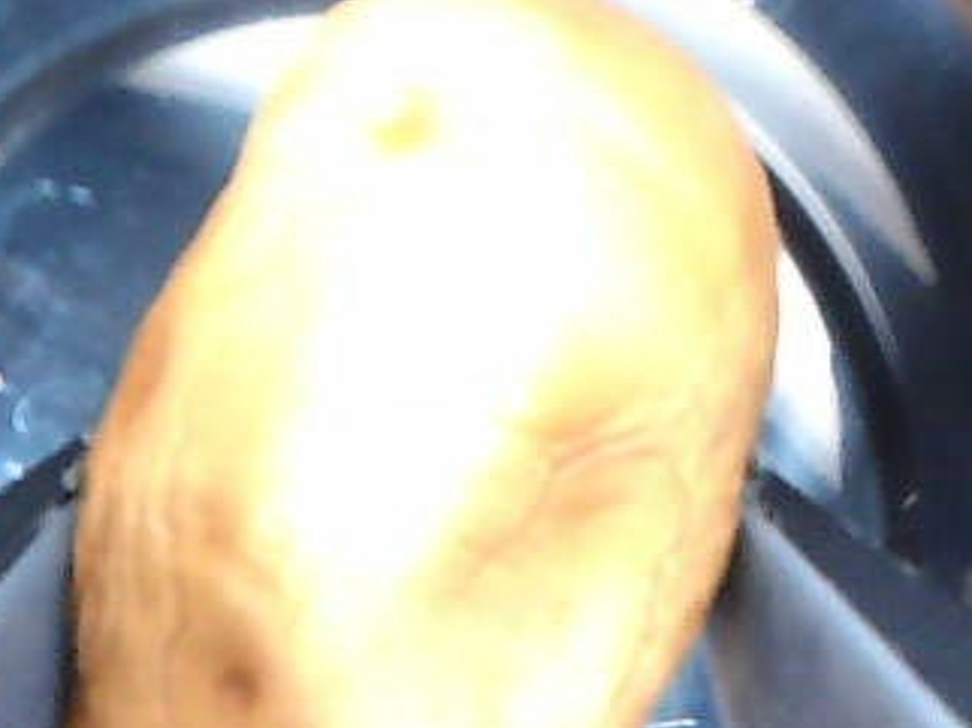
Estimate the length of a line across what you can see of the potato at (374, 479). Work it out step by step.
Real span: about 4.9 cm
Edges: (124, 371), (701, 620)
Span in pixels = sqrt((701 - 124)^2 + (620 - 371)^2) = 628 px
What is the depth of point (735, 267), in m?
0.106
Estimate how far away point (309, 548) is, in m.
0.094
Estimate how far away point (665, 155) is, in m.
0.104
